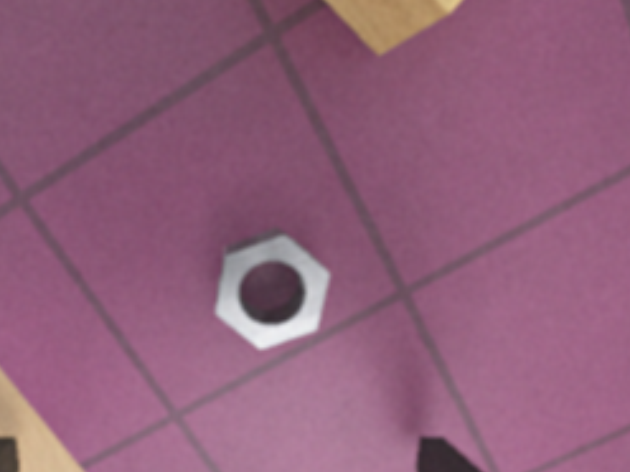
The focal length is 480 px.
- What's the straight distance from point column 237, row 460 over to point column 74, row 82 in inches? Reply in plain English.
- Around 3.4 inches.
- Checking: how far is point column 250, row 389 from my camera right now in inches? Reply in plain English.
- Around 4.0 inches.
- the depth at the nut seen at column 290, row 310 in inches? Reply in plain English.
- Estimated at 3.7 inches.
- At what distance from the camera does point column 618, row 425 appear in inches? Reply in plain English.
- Point column 618, row 425 sits about 4.7 inches away.
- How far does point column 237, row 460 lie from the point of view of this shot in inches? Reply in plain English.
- Estimated at 4.1 inches.
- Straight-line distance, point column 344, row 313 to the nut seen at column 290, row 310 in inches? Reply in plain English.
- About 0.5 inches, straight-line.
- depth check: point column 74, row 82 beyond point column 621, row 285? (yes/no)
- no
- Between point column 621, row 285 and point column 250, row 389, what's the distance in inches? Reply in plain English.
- approx 3.2 inches
